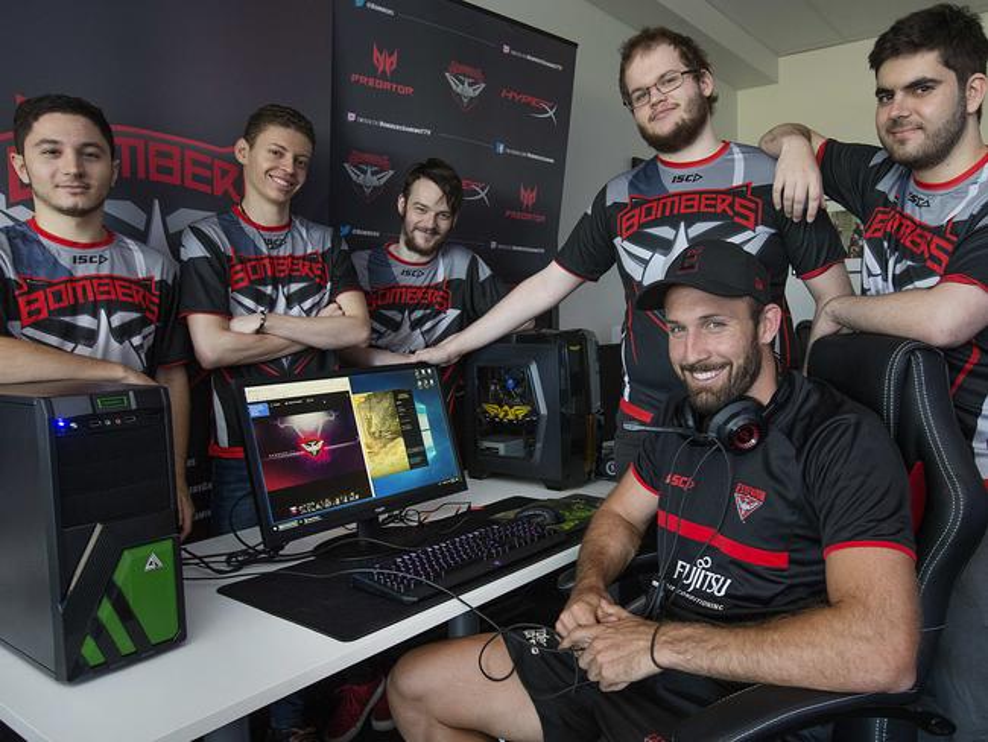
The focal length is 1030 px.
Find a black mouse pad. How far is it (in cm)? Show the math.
Pixel: (351, 604)
Edge pixels: (224, 595), (579, 528)
Size in pixels = √((579 − 224)² + (595 − 528)²) = 361 px
Actual size ≈ 62.3 cm
Distance = focal length × actual size / size in pixels = 1030 × 62.3 / 361 = 177.8 cm
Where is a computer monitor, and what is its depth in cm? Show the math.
Pixel: (345, 449)
Edge pixels: (248, 469), (449, 426)
Size in pixels = √((449 − 248)² + (469 − 426)²) = 206 px
Actual size ≈ 39.3 cm
Distance = focal length × actual size / size in pixels = 1030 × 39.3 / 206 = 196.5 cm
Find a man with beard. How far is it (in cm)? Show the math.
Pixel: (666, 225)
Edge pixels: (617, 469), (709, 64)
Size in pixels = √((709 − 617)² + (469 − 64)²) = 415 px
Actual size ≈ 88.7 cm
Distance = focal length × actual size / size in pixels = 1030 × 88.7 / 415 = 220.1 cm
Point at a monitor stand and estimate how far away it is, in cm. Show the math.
Pixel: (367, 542)
Edge pixels: (312, 552), (423, 531)
Size in pixels = √((423 − 312)² + (552 − 531)²) = 113 px
Actual size ≈ 22.3 cm
Distance = focal length × actual size / size in pixels = 1030 × 22.3 / 113 = 203.3 cm
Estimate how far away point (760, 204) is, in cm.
211.8
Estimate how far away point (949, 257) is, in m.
1.876
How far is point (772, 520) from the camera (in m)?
1.692
